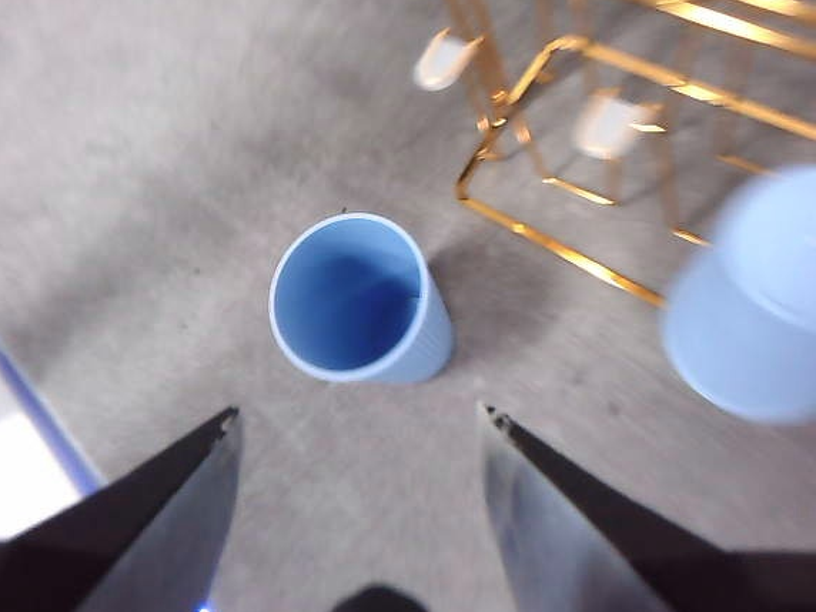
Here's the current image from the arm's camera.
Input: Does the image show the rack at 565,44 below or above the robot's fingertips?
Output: Above.
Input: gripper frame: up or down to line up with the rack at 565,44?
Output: up
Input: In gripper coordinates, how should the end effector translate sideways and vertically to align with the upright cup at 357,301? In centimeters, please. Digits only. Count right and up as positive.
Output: (-0.9, -6.9)
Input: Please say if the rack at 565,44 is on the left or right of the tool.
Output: right
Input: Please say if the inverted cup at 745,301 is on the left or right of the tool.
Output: right
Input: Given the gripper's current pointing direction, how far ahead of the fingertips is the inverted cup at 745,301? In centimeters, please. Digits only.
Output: 10.0
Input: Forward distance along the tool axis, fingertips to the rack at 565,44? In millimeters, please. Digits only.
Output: 348
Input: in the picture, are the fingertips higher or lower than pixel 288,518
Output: Higher.
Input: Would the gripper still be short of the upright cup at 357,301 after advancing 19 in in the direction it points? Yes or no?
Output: No.
